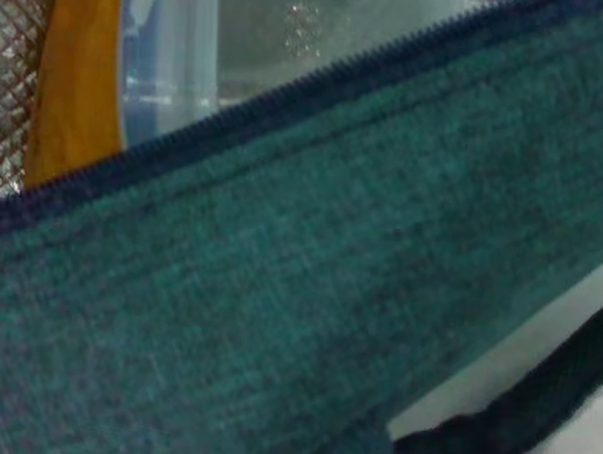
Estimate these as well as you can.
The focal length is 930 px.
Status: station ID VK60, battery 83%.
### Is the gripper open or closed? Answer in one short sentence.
The gripper's fingers can't be made out in this photo, so it isn't possible to tell.

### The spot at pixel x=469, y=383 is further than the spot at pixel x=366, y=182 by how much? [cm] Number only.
13.4

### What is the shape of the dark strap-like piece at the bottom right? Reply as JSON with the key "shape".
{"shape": "long curved band"}

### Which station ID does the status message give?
Station ID VK60

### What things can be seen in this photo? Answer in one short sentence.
A teal fabric bag with a dark zipper edge and a dark strap, with a clear plastic item, an orange-brown item and a silvery textured lining behind the zipper.

